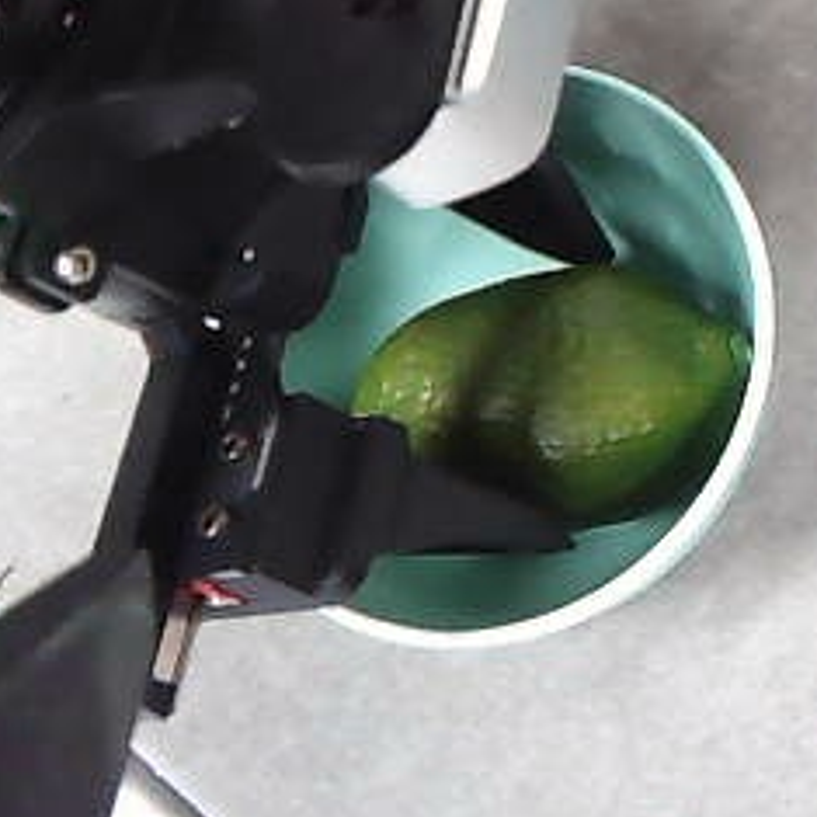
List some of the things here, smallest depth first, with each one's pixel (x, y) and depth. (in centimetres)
- green avocado: [589, 394]; 30.2 cm
- mint green bowl: [669, 203]; 33.3 cm

